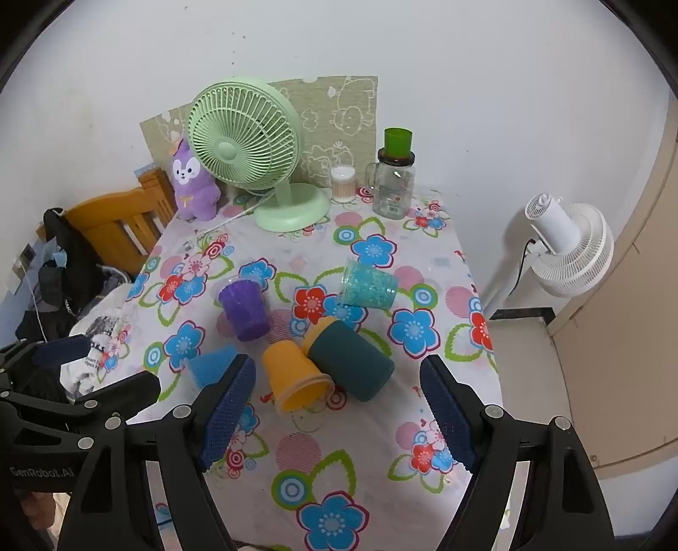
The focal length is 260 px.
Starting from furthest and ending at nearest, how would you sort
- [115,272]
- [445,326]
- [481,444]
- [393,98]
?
[115,272], [393,98], [445,326], [481,444]

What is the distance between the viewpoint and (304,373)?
0.284 m

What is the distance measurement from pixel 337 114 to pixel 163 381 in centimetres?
62.3

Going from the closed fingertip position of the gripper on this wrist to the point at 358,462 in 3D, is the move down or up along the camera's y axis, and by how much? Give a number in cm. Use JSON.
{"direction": "down", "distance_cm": 17.7}

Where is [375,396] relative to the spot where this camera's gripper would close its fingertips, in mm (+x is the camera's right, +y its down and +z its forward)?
(49, 104, 193)

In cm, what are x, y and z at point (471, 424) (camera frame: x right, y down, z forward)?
(4.4, 4.4, 6.8)

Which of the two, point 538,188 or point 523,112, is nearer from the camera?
point 523,112

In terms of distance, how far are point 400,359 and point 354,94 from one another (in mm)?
523

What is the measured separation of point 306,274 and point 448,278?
0.253 meters

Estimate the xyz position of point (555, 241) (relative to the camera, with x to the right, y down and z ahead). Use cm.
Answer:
(55.7, -12.4, 48.3)

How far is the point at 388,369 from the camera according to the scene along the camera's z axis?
0.297 metres

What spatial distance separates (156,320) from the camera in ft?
1.347

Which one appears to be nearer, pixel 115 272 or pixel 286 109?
pixel 286 109

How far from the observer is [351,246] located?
49.1 centimetres

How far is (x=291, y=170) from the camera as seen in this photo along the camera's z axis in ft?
1.294

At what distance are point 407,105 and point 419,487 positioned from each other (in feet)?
2.239

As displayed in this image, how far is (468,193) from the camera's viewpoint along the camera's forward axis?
2.038 feet

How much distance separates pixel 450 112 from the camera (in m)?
0.449

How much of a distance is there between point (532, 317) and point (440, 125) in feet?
3.995

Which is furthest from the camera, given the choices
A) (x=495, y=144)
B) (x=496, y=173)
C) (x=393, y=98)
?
(x=496, y=173)

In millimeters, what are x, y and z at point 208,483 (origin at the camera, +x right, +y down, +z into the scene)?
(-174, 261, 248)

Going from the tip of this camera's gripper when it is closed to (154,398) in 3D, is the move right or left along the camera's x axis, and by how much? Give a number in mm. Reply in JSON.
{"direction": "left", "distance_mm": 99}

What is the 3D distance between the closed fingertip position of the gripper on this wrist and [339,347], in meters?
0.185

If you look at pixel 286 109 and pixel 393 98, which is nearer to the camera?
pixel 286 109

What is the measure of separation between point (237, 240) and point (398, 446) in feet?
1.591

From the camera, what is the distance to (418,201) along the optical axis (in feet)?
1.889

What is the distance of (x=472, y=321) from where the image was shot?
1.245 feet
